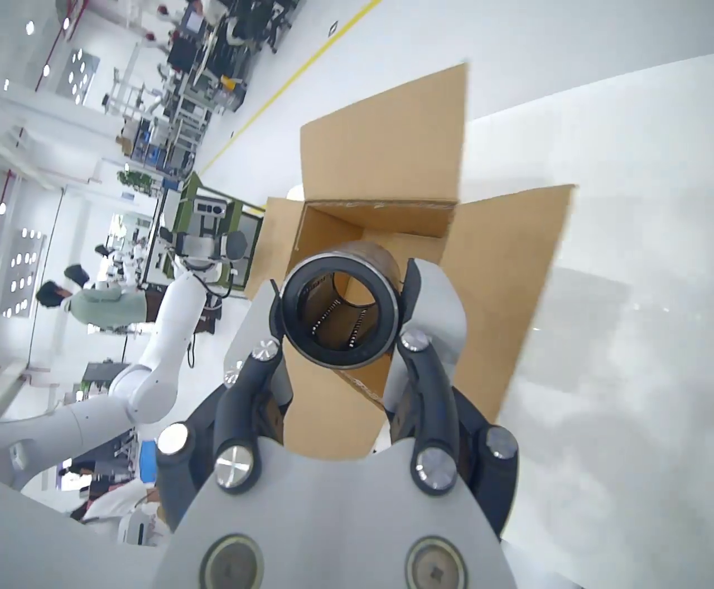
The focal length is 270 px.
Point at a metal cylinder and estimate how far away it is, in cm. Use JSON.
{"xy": [338, 315], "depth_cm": 14.0}
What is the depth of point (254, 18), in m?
3.037
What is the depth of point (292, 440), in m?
0.357
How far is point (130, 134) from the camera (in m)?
4.973
